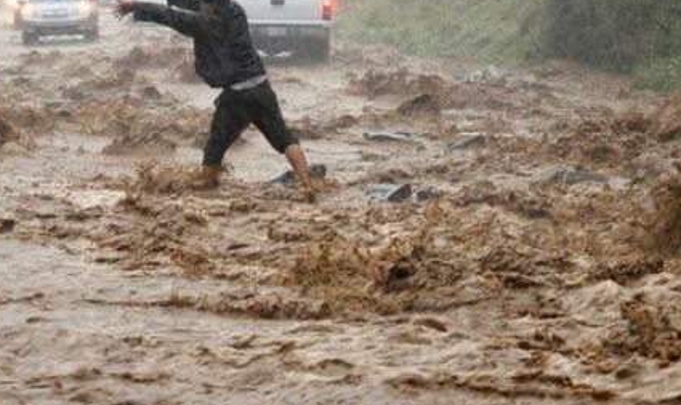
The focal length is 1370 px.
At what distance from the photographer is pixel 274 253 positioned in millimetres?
8178

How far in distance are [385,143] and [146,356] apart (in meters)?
8.32

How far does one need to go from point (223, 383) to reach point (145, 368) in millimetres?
408

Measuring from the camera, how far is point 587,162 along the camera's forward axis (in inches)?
470

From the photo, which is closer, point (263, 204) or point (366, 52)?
point (263, 204)

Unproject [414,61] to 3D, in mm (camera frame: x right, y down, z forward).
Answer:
(1372, -2633, 25702)

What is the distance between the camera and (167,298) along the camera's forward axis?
7.07 meters

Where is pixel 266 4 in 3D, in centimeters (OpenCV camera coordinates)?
(-123, -333, 2288)

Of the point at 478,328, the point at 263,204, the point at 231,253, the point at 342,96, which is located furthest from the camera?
the point at 342,96

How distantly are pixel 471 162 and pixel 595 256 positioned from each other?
4536mm

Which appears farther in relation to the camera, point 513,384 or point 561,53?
point 561,53

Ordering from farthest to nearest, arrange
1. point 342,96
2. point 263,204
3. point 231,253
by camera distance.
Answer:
point 342,96 → point 263,204 → point 231,253

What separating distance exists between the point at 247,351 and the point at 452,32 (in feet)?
77.2

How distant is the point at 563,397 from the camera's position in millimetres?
5217

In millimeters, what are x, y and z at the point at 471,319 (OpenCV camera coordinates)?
(608, 543, 6527)

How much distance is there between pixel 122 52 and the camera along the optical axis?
88.6ft

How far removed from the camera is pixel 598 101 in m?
17.9

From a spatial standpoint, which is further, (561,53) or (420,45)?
(420,45)

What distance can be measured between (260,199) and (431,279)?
3.10 meters

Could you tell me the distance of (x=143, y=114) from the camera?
52.2 ft

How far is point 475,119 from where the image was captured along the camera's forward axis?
15.9 m

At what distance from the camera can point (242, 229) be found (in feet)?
29.3

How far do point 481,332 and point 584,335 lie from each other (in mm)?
464
